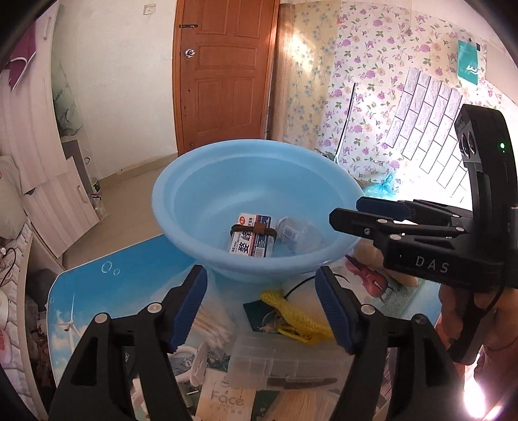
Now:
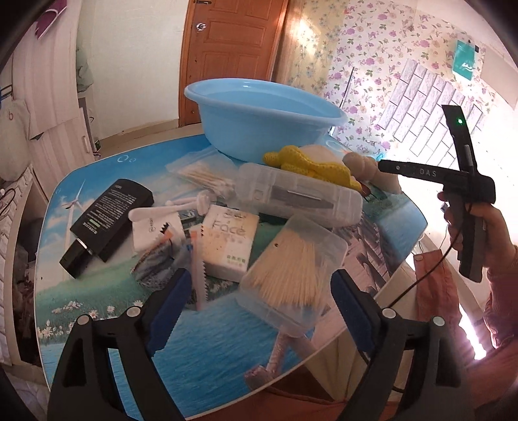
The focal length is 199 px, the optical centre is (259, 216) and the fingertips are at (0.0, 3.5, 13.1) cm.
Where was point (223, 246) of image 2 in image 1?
[224, 418]
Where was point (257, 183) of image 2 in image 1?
[253, 373]
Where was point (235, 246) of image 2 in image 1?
[236, 416]
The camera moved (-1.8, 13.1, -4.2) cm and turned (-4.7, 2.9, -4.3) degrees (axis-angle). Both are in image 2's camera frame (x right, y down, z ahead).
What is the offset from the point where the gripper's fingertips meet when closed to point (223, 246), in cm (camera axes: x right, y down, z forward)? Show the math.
Match in image 1: (224, 418)
Lens distortion: too large to triangulate
Depth by eye ≈ 15.0 cm
Right of the camera = (x - centre x) · depth / focal length = (223 - 259) · 15.0 / 199 = -2.7 cm
Down from the camera = (y - centre y) · depth / focal length = (246 - 216) · 15.0 / 199 = 2.3 cm
Offset = (right, down, depth) - fingertips = (-2.7, 2.3, 15.0) - (0.0, 3.5, 13.1) = (-2.7, -1.2, 1.9) cm
Is that point where the fingertips would close? no
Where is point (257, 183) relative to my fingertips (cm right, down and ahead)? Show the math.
Match in image 1: (253, 373)
Lens distortion: too large to triangulate
Depth by eye ≈ 16.0 cm
Right of the camera = (x - centre x) · depth / focal length = (257 - 259) · 16.0 / 199 = -0.2 cm
Down from the camera = (y - centre y) · depth / focal length = (183 - 216) · 16.0 / 199 = -2.7 cm
Offset = (right, down, depth) - fingertips = (-0.2, -2.7, 16.0) - (0.0, 3.5, 13.1) = (-0.2, -6.2, 2.9) cm
Is that point where the fingertips would close? no
